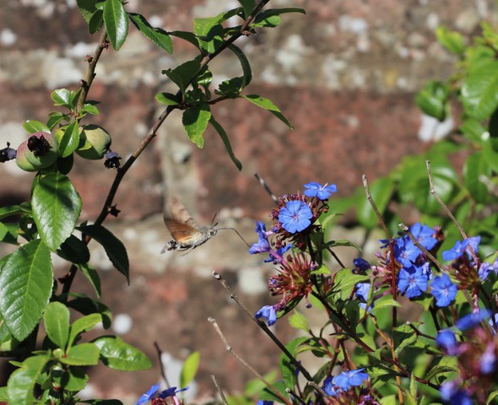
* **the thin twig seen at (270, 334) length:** 111 mm
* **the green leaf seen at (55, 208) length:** 50 mm
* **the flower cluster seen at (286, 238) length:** 94 mm
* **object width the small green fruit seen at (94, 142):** 23 mm
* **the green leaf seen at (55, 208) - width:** 30 mm
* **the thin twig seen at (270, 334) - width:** 3 mm
